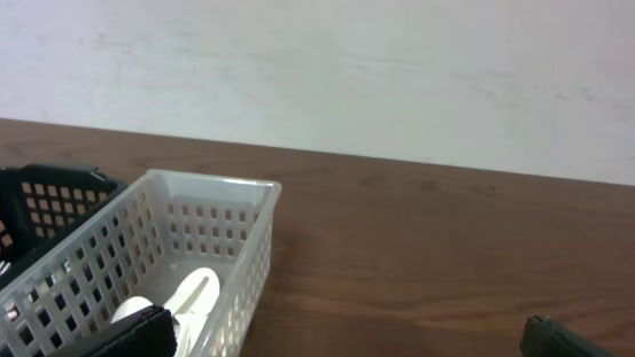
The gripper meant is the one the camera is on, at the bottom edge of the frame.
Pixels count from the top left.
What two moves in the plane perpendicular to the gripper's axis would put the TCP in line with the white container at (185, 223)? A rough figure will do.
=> left: 15 cm, then down: 9 cm
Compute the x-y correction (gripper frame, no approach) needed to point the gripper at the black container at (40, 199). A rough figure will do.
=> left: 27 cm, then down: 6 cm
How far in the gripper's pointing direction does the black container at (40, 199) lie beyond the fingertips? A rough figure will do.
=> 23 cm
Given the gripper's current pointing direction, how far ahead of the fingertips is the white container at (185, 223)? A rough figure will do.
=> 24 cm
